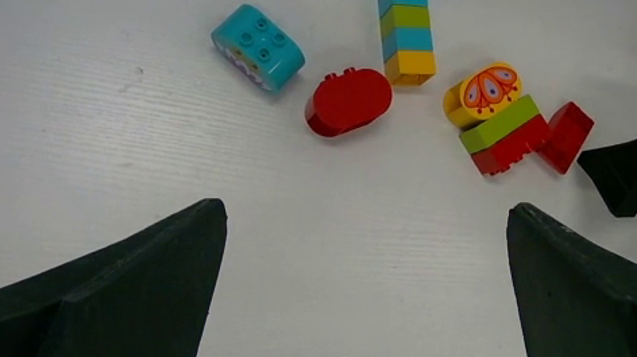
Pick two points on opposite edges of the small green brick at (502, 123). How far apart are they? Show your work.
Real span ≈ 6.9 cm
Endpoints: (465, 146), (534, 104)
Apparent span = √((534 − 465)² + (146 − 104)²) = 81 px
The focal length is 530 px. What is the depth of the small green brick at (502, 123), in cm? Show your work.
Distance from the camera = focal length × real span ÷ apparent span = 530 × 6.9 ÷ 81 = 45.1 cm
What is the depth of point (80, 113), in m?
0.353
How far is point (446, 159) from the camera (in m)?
0.441
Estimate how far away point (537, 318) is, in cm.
11.9
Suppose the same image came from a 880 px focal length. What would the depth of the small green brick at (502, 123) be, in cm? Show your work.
Distance from the camera = focal length × real span ÷ apparent span = 880 × 6.9 ÷ 81 = 75.0 cm
